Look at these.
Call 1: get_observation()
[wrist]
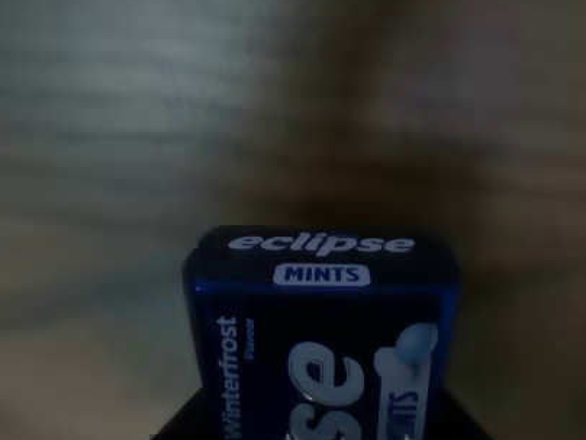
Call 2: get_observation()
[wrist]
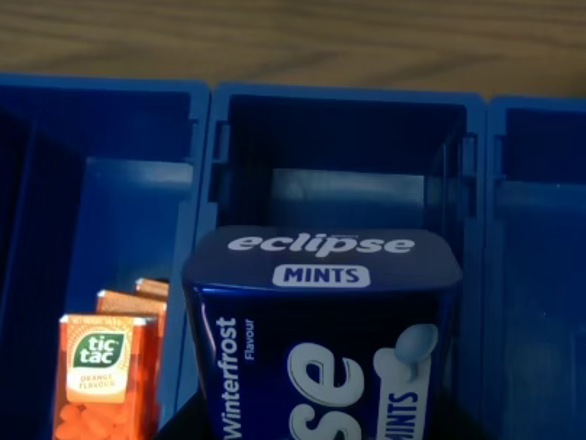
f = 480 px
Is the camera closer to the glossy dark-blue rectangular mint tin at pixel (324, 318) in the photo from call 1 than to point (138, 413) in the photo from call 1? yes
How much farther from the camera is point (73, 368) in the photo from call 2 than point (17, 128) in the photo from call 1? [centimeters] 9.7
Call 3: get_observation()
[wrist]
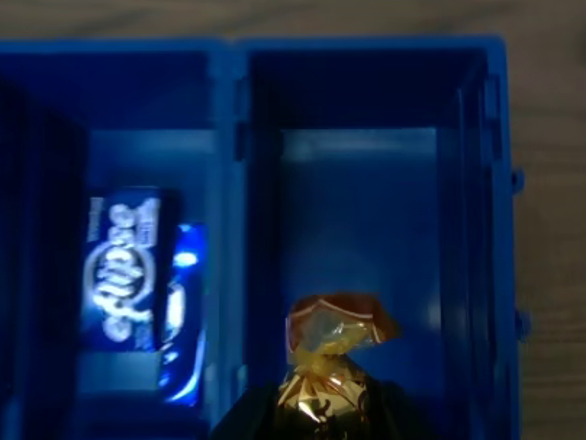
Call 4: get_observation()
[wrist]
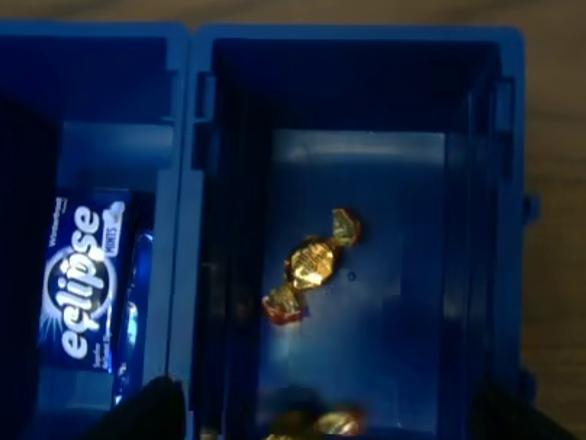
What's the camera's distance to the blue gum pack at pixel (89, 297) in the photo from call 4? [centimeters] 19.6
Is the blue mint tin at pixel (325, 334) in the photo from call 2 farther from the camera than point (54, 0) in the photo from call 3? no
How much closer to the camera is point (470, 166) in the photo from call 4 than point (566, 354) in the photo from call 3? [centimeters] 6.3
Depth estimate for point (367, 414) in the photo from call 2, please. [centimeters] 6.3
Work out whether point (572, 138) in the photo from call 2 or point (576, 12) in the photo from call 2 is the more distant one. point (576, 12) in the photo from call 2
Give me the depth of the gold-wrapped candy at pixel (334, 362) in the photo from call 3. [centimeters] 8.6
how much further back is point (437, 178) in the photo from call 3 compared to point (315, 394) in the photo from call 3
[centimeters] 15.9
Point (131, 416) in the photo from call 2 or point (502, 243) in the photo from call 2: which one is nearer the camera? point (502, 243) in the photo from call 2
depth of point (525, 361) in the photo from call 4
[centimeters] 19.9
